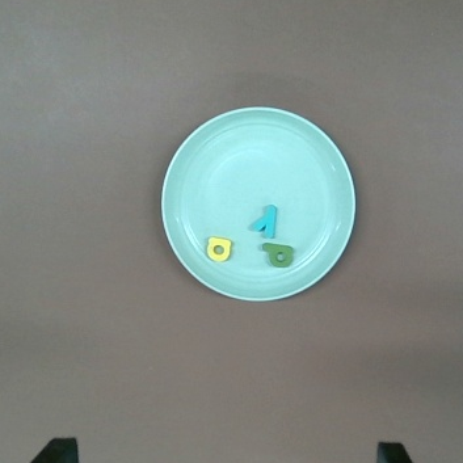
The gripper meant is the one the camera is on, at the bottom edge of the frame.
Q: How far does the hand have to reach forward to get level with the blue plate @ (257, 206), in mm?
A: approximately 390 millimetres
